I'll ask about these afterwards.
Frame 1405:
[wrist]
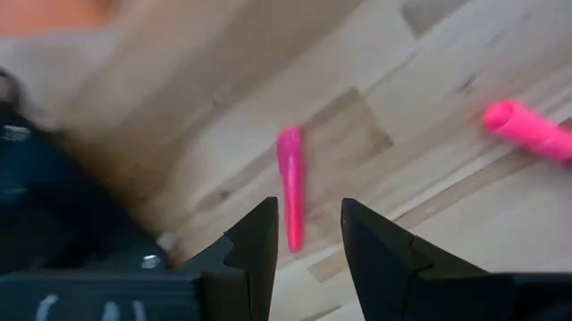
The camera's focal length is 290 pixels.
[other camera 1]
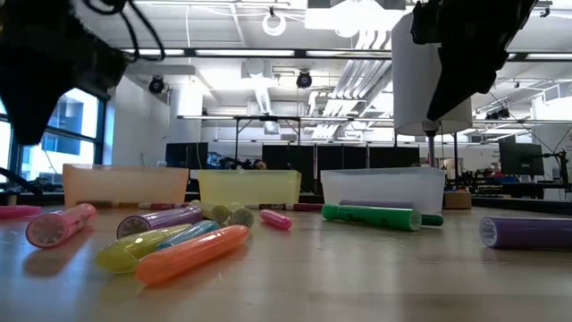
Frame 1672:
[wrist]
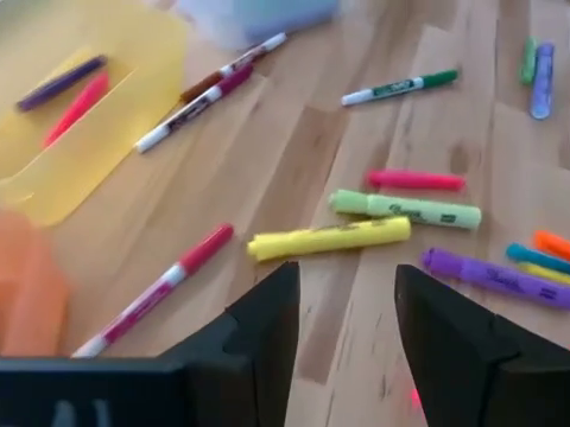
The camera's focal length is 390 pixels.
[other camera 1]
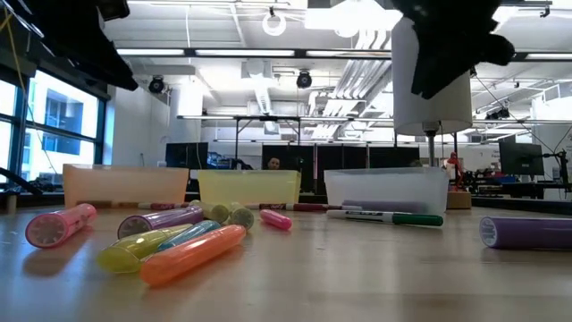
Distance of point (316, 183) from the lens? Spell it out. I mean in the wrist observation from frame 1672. thirty-two centimetres
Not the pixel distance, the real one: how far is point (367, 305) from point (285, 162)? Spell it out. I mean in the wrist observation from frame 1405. eleven centimetres
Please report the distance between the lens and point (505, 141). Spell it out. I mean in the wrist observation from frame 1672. thirty-six centimetres
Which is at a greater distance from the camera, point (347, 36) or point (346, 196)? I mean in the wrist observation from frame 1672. point (347, 36)
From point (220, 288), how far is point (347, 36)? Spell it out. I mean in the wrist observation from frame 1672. thirty-one centimetres
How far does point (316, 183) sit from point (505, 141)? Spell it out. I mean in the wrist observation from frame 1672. twenty centimetres
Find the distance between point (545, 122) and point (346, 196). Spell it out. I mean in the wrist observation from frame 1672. twenty-five centimetres
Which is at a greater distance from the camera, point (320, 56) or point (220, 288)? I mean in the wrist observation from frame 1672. point (320, 56)
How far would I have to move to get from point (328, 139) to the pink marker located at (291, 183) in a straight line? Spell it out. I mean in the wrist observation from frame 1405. four centimetres
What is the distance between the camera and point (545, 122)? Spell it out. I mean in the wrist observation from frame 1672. thirty-seven centimetres
